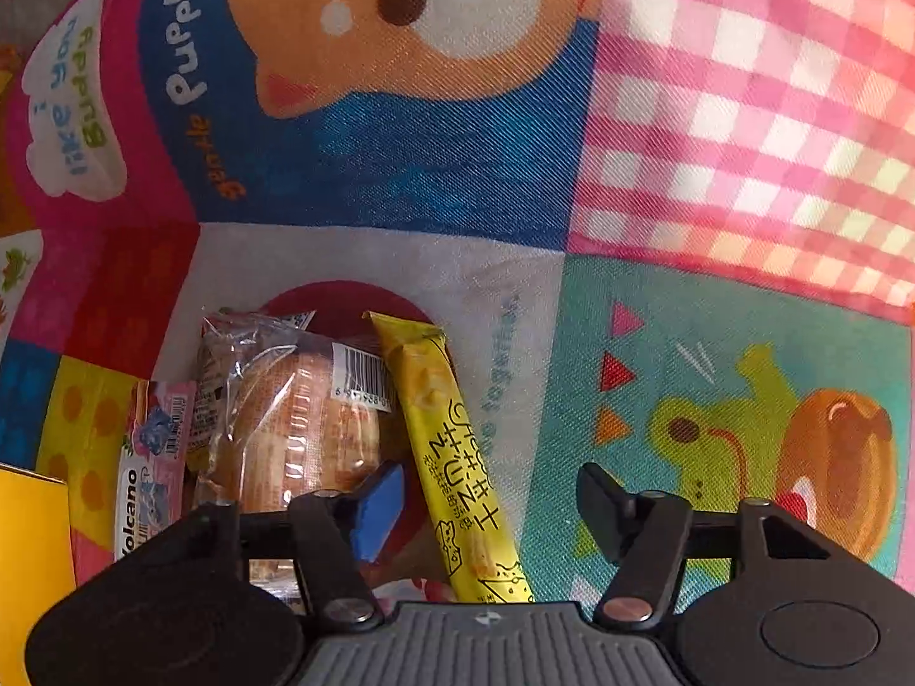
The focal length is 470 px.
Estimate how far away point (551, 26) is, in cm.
12.1
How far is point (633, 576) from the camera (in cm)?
6.4
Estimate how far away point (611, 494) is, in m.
0.10
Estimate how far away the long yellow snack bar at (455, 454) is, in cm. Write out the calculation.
Actual size ≈ 2.4 cm
Opposite edges: (417, 468), (478, 447)
Size in the image = sqrt((478 - 417)^2 + (468 - 447)^2) = 65 px
Distance from the camera = focal length * actual size / size in the image = 470 * 2.4 / 65 = 17.4 cm
